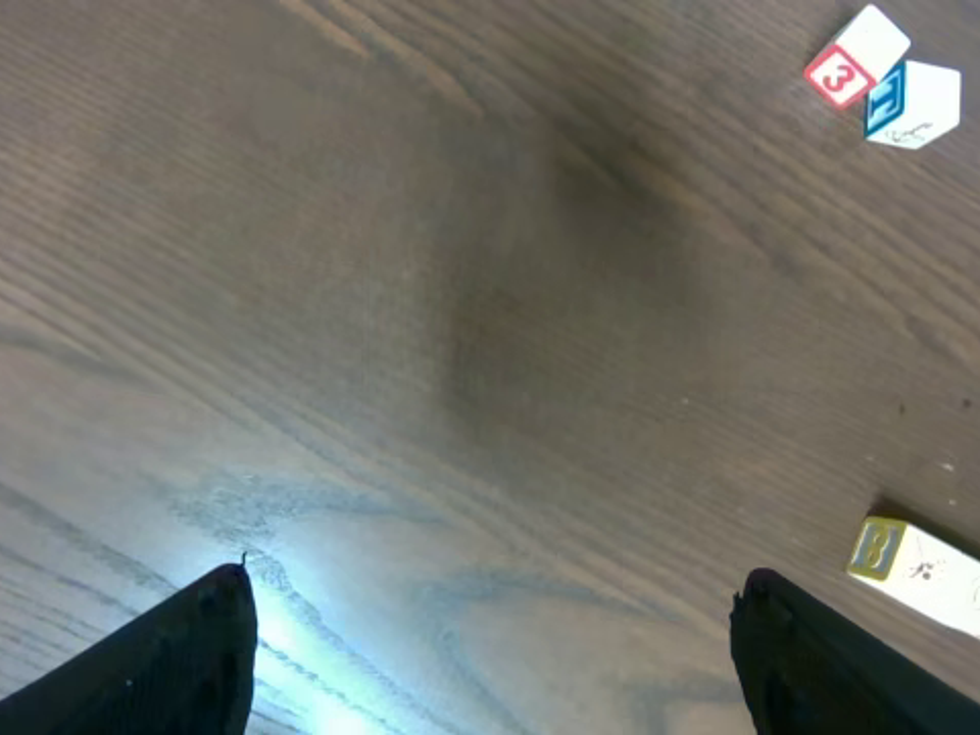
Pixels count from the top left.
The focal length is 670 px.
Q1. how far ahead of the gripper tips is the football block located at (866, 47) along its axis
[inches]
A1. Roughly 11.3 in.

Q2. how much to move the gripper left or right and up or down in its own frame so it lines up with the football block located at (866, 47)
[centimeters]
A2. Right: 18.0 cm; up: 7.2 cm.

